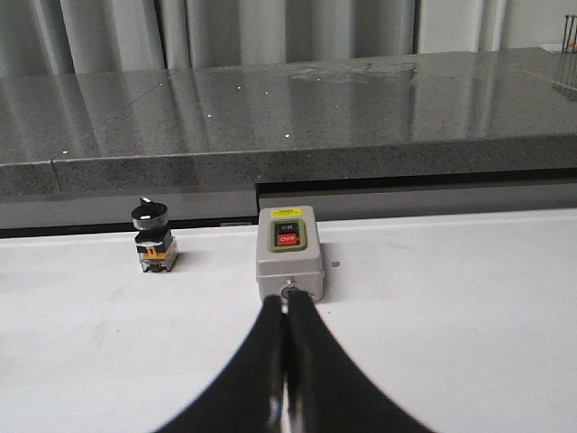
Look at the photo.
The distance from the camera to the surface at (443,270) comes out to 43.1 cm.
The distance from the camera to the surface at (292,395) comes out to 9.3 cm.
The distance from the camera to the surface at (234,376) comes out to 7.4 cm.
